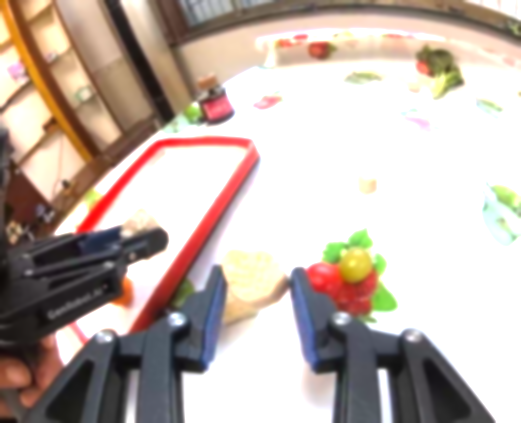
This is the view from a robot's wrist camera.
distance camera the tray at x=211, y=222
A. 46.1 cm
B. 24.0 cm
B. 24.0 cm
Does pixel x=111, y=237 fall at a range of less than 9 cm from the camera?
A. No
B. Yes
A. No
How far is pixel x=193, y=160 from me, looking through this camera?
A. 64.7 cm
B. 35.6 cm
B. 35.6 cm
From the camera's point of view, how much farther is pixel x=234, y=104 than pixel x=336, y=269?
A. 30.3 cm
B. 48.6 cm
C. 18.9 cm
A. 30.3 cm
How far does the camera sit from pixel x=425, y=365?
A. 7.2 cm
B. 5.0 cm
B. 5.0 cm
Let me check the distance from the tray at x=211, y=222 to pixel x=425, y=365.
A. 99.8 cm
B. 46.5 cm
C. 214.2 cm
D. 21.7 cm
D. 21.7 cm
